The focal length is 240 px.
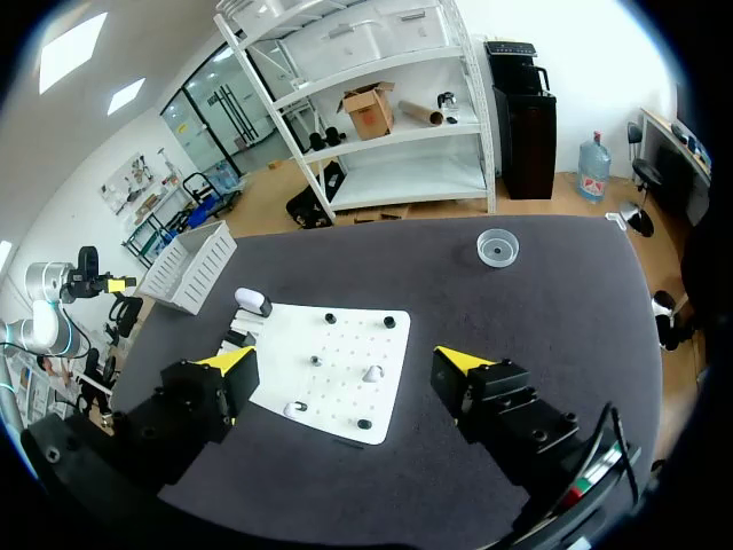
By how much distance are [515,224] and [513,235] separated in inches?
1.43

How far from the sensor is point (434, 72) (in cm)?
110.5

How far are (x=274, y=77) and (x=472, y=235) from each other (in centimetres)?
350.3

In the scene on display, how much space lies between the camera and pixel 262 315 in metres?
0.36

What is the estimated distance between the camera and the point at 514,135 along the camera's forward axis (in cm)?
100.3

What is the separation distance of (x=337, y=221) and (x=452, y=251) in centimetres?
150.0

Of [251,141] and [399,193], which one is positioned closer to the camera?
[399,193]

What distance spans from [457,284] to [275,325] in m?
0.27

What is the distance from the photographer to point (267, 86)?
8.324ft

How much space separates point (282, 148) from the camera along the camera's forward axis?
3.47 m

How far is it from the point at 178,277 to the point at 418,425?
78.7 centimetres

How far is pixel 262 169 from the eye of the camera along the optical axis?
3734 millimetres

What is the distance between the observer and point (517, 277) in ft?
0.85

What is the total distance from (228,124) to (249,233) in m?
2.32

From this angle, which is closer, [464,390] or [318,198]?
[464,390]

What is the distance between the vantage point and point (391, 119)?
3.905 ft

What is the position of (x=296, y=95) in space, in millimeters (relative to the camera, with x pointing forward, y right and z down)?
(1030, -299, -915)

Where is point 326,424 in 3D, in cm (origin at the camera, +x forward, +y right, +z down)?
(22.8, -2.8, 17.5)

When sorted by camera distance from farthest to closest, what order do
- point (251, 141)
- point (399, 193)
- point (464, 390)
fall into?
point (251, 141)
point (399, 193)
point (464, 390)

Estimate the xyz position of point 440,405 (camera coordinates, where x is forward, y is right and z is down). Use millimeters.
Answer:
(207, 90, 141)

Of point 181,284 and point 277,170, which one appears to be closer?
point 181,284

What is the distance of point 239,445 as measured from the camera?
237 millimetres

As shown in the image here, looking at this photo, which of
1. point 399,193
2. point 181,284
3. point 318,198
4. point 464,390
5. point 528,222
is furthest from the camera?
point 318,198
